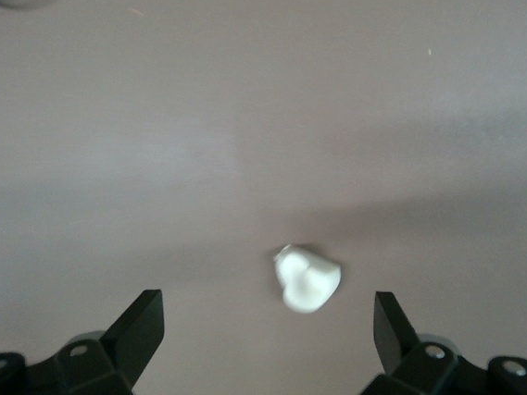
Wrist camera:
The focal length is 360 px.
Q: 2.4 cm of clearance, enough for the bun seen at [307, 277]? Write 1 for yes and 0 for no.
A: 0
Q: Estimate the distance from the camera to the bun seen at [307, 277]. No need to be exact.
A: 32 cm
